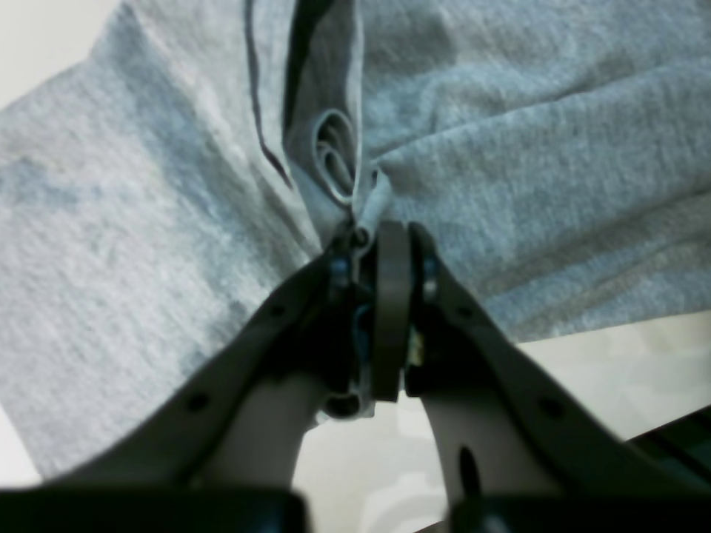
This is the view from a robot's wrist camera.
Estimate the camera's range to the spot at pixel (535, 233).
0.152 m

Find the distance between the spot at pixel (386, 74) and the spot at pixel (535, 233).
0.084 m

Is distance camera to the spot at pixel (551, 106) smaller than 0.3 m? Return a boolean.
true

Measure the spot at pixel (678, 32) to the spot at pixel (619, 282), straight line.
0.100 m

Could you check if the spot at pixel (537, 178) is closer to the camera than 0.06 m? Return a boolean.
false

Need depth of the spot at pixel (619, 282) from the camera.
0.163 m

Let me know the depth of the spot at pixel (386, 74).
0.154 m

